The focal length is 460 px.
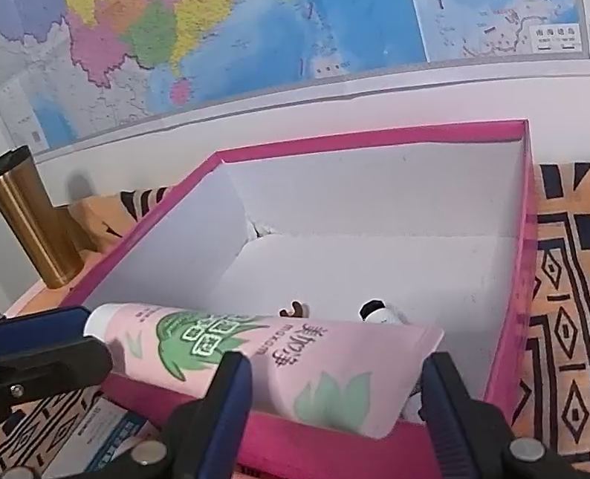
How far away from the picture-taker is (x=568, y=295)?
11.38 inches

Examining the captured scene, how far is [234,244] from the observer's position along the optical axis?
46.6 cm

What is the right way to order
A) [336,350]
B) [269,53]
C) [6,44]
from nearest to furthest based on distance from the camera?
[336,350] → [269,53] → [6,44]

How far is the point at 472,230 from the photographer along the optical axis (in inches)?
14.15

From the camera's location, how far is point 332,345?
126 millimetres

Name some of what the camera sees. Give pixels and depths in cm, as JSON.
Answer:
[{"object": "gold flask", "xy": [28, 222], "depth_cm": 54.3}]

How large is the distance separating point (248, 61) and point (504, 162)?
257 mm

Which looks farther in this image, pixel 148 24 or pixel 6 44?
pixel 6 44

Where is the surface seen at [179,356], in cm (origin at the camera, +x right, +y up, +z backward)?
(-3.9, -3.8, -14.6)

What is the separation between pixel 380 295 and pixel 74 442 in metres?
0.268

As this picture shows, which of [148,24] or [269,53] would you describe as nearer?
[269,53]

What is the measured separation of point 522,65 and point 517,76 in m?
0.010

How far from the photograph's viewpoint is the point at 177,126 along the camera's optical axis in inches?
20.43

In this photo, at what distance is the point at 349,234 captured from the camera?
16.81 inches

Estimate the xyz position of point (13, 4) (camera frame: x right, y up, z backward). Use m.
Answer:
(-0.437, 0.357, -0.535)

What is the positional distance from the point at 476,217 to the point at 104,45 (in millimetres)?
470

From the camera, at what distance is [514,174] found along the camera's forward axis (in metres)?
0.309

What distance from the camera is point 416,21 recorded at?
1.068ft
